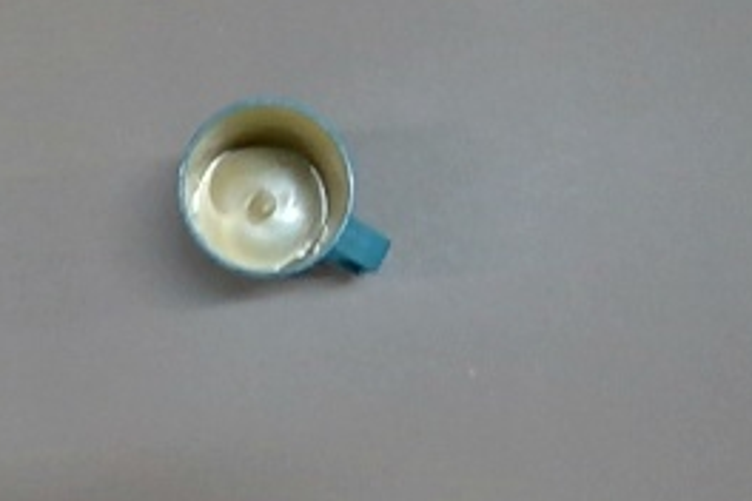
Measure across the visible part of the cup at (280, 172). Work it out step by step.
True size ≈ 9.2 cm
Endpoints: (276, 101), (288, 275)
Size in the image = √((288 - 276)² + (275 - 101)²) = 174 px
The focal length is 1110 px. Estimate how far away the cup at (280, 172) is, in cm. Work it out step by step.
Depth = focal length · true size / size in the image = 1110 · 9.2 / 174 = 58.7 cm
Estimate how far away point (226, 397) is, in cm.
61.0
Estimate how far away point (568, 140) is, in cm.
60.6
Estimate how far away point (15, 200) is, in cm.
60.8
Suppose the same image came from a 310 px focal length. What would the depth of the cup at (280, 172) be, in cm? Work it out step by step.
Depth = focal length · true size / size in the image = 310 · 9.2 / 174 = 16.4 cm
